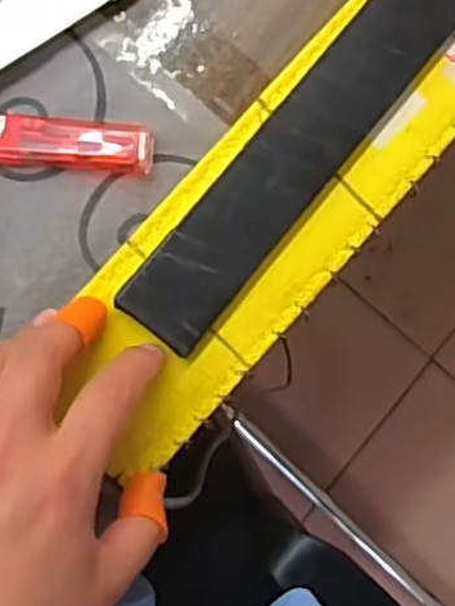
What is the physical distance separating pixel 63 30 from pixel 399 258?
730 mm

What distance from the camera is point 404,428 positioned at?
1.029 m

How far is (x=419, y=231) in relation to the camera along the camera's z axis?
101.3 centimetres

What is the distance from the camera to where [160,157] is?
0.371m

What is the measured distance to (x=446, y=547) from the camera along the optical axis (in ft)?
3.293

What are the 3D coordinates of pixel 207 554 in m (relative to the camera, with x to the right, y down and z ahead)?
(-0.011, 0.150, 0.443)

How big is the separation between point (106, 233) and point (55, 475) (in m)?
0.128

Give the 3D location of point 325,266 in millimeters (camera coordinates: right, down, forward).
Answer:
(47, -17, 357)

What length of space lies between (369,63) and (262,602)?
0.292 meters

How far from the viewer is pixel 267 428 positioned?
1007mm

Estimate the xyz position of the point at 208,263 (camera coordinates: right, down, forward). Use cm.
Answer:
(-0.7, -1.7, 34.6)

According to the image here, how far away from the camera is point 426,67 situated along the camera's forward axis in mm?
363

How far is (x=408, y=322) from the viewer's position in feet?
3.381

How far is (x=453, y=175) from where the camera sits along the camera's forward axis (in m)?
1.000

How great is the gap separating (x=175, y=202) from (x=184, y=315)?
0.054 meters

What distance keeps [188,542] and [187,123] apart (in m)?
0.245

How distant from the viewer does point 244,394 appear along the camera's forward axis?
100.0 cm
